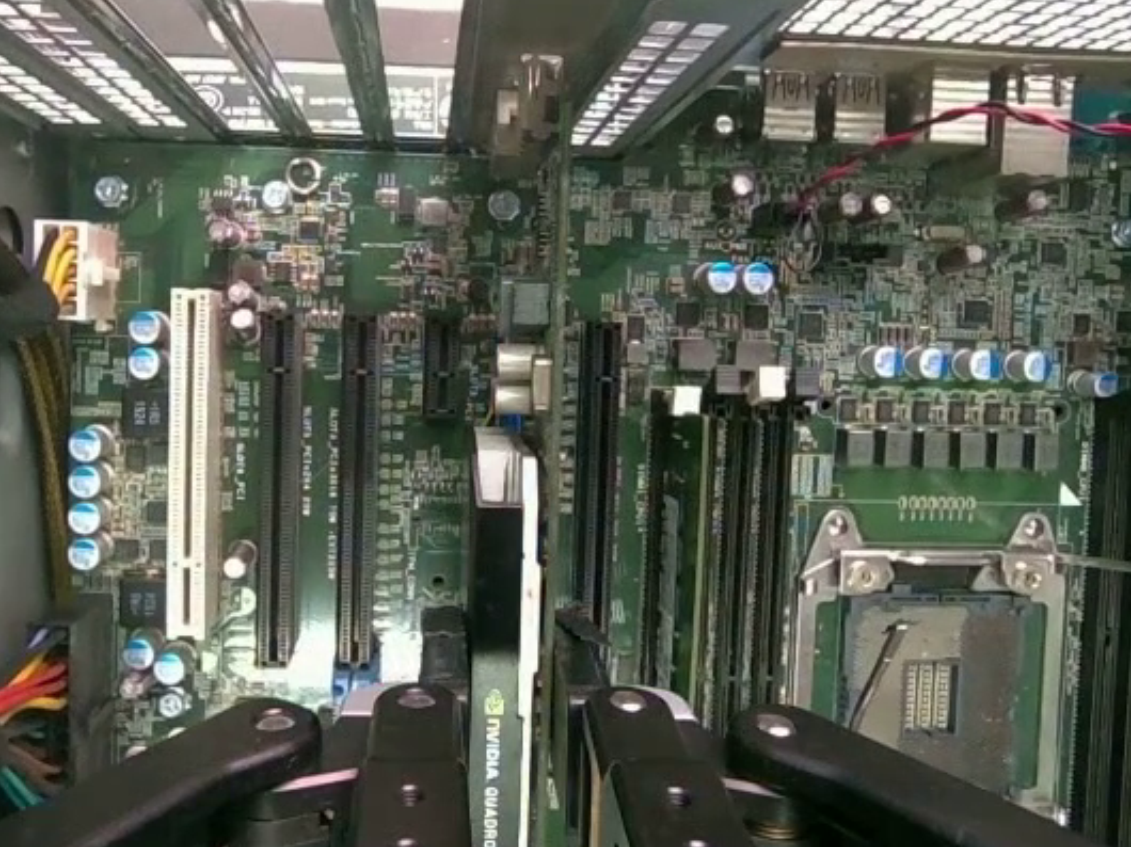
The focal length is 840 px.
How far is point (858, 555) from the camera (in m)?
0.222
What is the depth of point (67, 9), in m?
0.128
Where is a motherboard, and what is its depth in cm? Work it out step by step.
Position in the image: (790, 436)
Endpoints: (80, 502), (1091, 502)
Size in pixels = 1091 - 80 = 1011 px
Real size ≈ 27.0 cm
Depth = focal length × real size / size in pixels = 840 × 27.0 / 1011 = 22.4 cm
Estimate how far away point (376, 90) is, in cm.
17.0
